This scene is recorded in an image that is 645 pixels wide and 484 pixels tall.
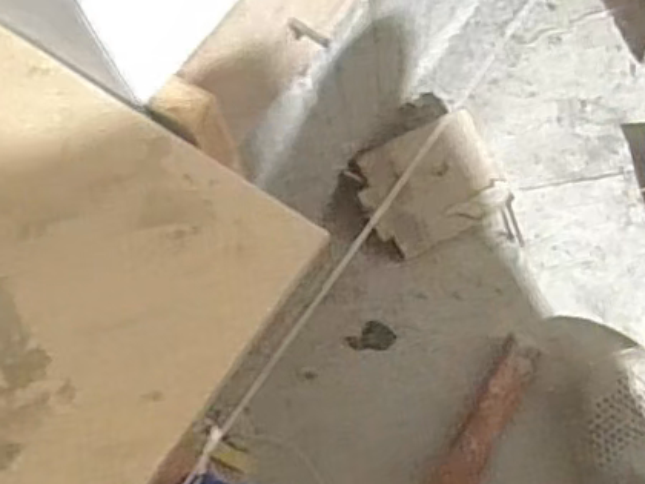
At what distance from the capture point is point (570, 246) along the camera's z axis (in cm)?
73.1

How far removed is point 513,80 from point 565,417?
1.021 ft

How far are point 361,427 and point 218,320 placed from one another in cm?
37.8

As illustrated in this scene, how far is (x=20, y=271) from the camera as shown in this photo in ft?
1.186

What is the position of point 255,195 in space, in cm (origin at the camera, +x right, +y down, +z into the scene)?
(-2.7, -2.0, 36.6)

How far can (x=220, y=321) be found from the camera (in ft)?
1.149

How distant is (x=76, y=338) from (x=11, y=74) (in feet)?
0.398

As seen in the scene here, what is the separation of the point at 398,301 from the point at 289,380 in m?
0.110

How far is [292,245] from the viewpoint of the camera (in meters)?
0.359

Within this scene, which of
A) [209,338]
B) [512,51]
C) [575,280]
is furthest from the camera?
[512,51]

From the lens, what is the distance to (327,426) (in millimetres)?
704

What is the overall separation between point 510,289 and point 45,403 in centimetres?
46.3

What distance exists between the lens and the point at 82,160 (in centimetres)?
37.3

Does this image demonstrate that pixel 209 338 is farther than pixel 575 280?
No

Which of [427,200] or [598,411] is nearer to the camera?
[598,411]

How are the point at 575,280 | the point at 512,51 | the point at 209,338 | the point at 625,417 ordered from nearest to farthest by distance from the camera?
the point at 209,338 < the point at 625,417 < the point at 575,280 < the point at 512,51

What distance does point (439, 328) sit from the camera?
721 mm

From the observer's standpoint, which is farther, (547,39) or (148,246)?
(547,39)

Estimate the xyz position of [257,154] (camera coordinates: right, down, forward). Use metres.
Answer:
(-0.043, -0.059, 0.583)

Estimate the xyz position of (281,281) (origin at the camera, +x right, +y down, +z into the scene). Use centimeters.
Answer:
(-1.6, 1.6, 35.4)

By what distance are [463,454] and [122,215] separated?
0.391 m

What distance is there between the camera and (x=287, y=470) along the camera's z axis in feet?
2.264

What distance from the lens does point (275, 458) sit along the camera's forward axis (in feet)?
2.274
